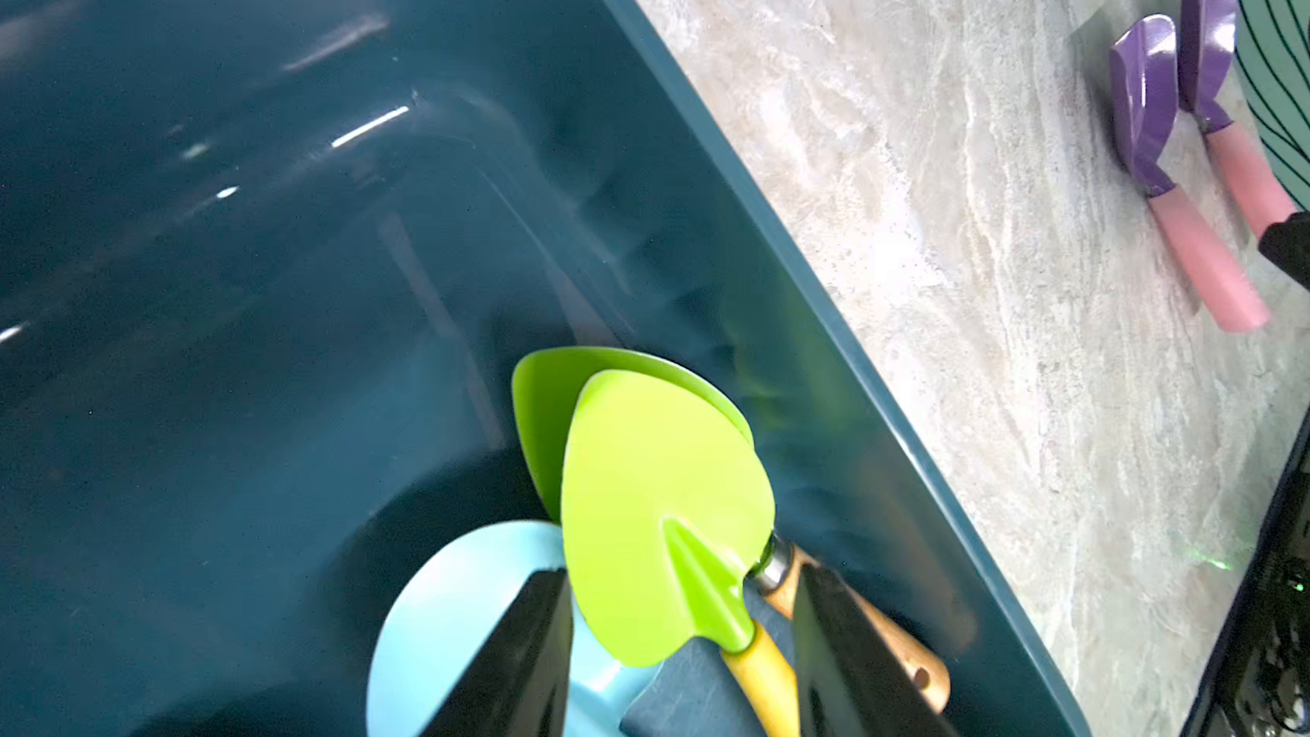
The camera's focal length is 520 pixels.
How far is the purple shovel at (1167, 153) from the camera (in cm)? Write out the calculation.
Actual span: about 19.8 cm
Endpoints: (1127, 32), (1226, 331)
Span in pixels = sqrt((1226 - 1127)^2 + (331 - 32)^2) = 315 px
Distance from the camera = focal length * actual span / span in pixels = 520 * 19.8 / 315 = 32.7 cm
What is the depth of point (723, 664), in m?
0.19
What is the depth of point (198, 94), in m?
0.11
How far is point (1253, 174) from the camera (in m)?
0.37
